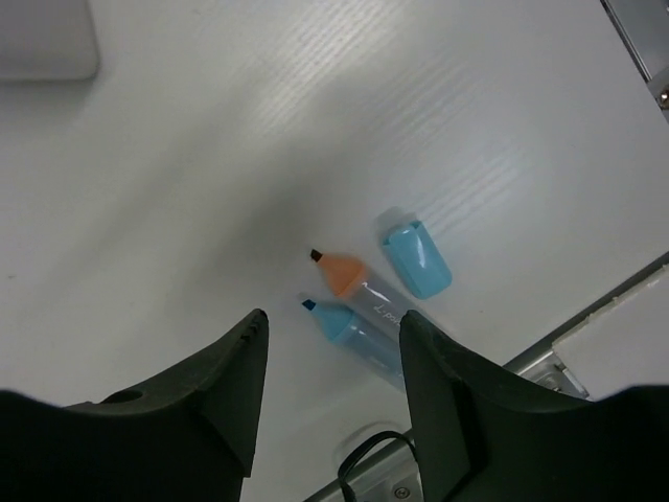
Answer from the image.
- the depth at the blue-tipped marker at (340, 319)? Round it.
- Estimated at 23 cm.
- the depth at pixel (138, 210)? Round it.
- Estimated at 21 cm.
- the depth at the orange-tipped marker at (343, 274)? Round it.
- Estimated at 22 cm.
